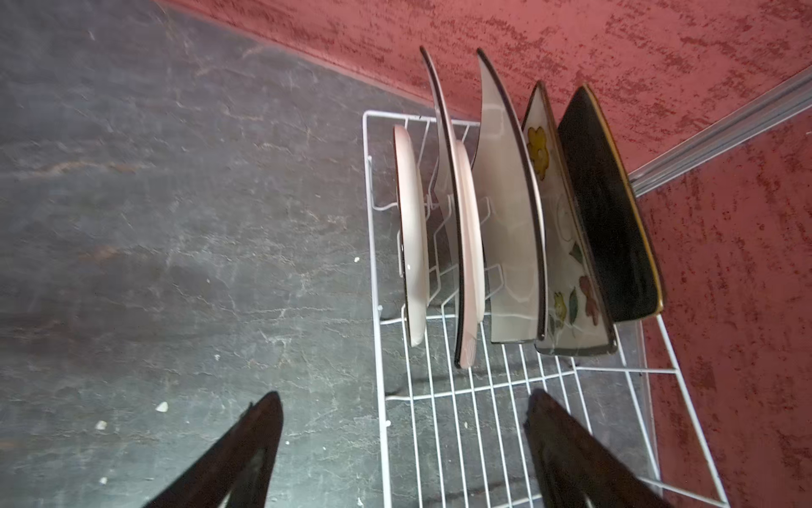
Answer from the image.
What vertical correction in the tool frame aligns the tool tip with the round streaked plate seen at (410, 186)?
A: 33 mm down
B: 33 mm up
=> B
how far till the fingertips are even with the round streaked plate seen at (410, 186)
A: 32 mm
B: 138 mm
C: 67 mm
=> B
